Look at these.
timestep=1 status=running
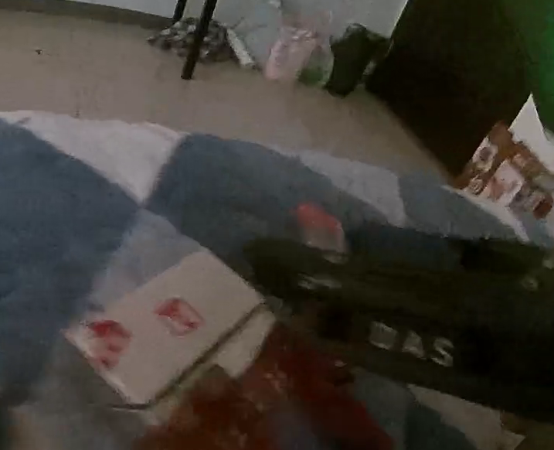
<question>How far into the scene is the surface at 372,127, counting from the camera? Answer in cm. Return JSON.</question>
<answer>{"answer_cm": 208}</answer>
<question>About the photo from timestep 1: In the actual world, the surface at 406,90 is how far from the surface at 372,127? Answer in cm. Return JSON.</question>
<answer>{"answer_cm": 35}</answer>
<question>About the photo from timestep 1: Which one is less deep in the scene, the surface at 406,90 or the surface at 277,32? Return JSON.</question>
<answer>{"answer": "surface at 277,32"}</answer>
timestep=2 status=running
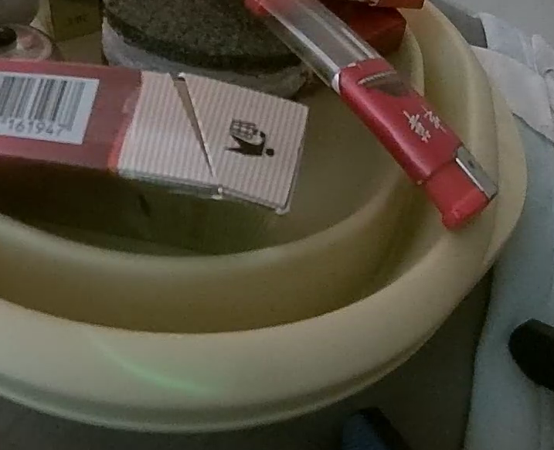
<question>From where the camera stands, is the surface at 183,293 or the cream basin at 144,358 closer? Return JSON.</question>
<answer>{"answer": "cream basin at 144,358"}</answer>
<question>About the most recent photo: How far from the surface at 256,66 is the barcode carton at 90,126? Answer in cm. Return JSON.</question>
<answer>{"answer_cm": 5}</answer>
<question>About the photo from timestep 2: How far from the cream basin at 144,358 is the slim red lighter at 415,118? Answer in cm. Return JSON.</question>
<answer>{"answer_cm": 8}</answer>
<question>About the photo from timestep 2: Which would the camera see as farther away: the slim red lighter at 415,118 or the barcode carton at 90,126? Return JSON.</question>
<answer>{"answer": "slim red lighter"}</answer>
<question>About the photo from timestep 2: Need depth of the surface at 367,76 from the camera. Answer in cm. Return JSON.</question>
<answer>{"answer_cm": 12}</answer>
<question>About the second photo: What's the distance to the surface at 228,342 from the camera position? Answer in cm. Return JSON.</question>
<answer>{"answer_cm": 7}</answer>
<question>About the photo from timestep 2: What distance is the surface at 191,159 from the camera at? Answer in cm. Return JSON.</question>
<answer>{"answer_cm": 9}</answer>
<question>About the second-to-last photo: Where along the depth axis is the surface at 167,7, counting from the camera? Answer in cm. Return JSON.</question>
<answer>{"answer_cm": 191}</answer>
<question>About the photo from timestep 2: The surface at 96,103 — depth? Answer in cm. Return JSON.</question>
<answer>{"answer_cm": 9}</answer>
